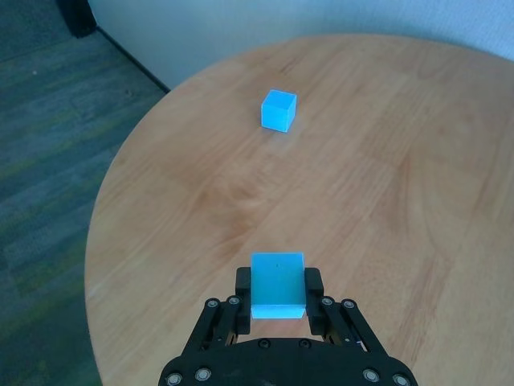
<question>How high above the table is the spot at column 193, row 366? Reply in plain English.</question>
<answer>Measured up from the table, the spot at column 193, row 366 is at 0.136 m.</answer>
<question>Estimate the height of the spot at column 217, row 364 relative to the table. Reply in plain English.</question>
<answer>Relative to the table, the height of the spot at column 217, row 364 is 0.135 m.</answer>
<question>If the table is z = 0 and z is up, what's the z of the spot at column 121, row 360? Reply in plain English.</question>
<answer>Measured up from the table, the spot at column 121, row 360 is at 0.000 m.</answer>
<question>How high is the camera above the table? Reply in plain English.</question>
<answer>The camera is 0.244 m above the table.</answer>
